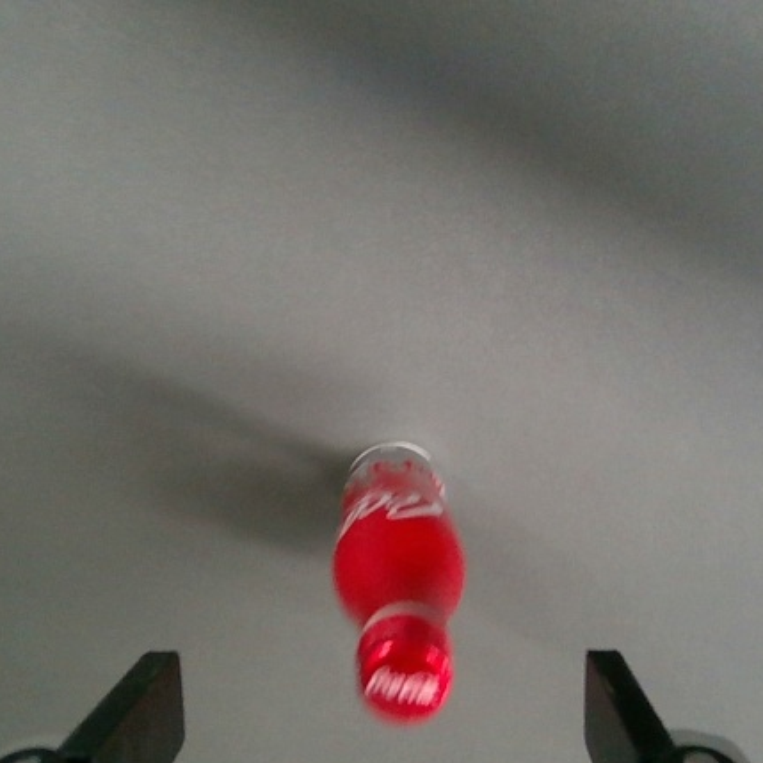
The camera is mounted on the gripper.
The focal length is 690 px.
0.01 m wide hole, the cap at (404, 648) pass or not nope
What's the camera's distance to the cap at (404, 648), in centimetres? Maybe 18.5 cm.
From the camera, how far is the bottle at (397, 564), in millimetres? 227 mm, roughly.
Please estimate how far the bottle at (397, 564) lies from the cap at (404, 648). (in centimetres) That's roughly 4.4 cm.
